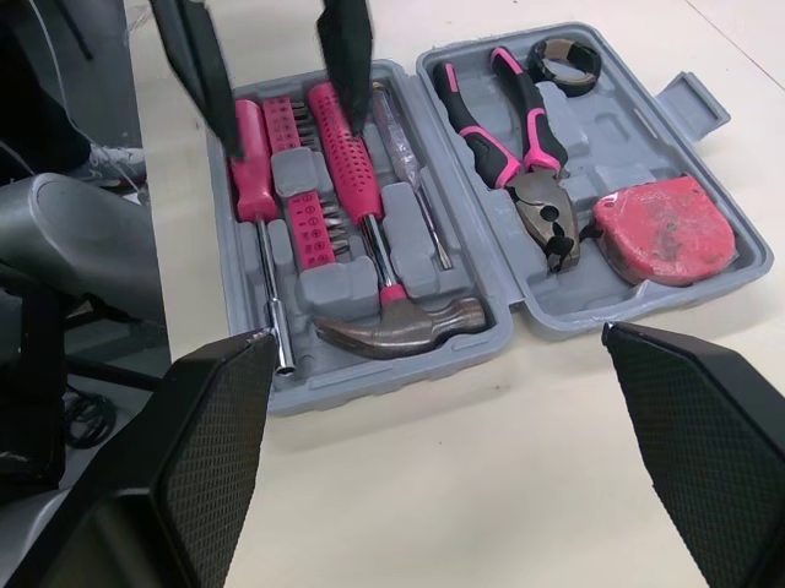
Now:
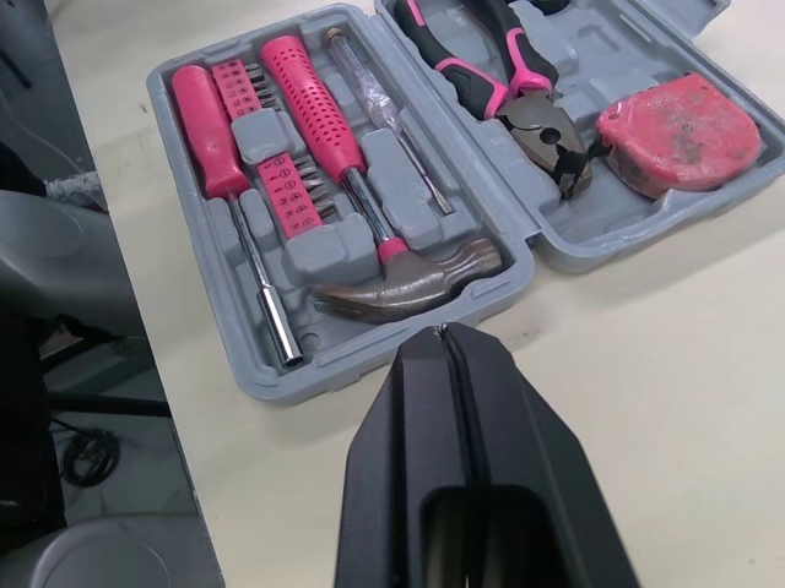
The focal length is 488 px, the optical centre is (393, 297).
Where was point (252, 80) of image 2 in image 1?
[296, 118]
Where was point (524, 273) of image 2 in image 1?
[502, 336]
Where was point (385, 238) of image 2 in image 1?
[388, 283]
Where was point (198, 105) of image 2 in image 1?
[244, 135]
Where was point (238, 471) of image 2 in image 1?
hidden
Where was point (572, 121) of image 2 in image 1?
[571, 202]
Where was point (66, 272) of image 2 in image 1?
[102, 256]
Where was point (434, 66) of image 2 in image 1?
[459, 131]
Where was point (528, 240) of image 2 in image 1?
[511, 306]
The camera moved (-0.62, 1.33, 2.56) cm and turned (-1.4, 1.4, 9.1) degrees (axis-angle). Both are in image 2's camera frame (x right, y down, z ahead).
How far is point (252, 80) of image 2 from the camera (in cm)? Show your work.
Match in image 1: (296, 118)
Lens distortion: small
Corrected for the turn = (296, 118) rotated by (1.4, -1.4, -9.1) degrees = (254, 122)
Parallax in y = 122 - 80 = 42 px
Pixels from centre = 122 - 297 = -175 px
Depth = (focal length * move down - pixels from centre * move ahead) / parallax = (488 * 1.33 - (-175) * 2.56) / 42 = (649.04 - (-448)) / 42 = 1097.04 / 42 = 26.1 cm
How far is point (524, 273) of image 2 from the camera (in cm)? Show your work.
Match in image 1: (502, 336)
Lens distortion: small
Corrected for the turn = (502, 336) rotated by (1.4, -1.4, -9.1) degrees = (493, 307)
Parallax in y = 307 - 273 = 34 px
Pixels from centre = 307 - 297 = 10 px
Depth = (focal length * move down - pixels from centre * move ahead) / parallax = (488 * 1.33 - 10 * 2.56) / 34 = (649.04 - 25.6) / 34 = 623.44 / 34 = 18.3 cm
